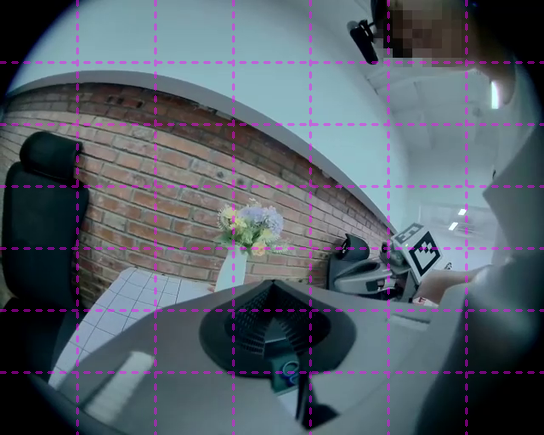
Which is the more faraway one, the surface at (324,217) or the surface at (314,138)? surface at (324,217)
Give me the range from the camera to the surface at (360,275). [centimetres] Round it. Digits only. 18
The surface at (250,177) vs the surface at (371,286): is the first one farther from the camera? Yep.
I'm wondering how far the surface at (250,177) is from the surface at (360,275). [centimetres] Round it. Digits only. 49
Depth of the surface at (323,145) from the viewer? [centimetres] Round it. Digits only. 50
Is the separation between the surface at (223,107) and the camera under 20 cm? Nope.
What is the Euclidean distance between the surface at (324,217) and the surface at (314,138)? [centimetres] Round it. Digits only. 45
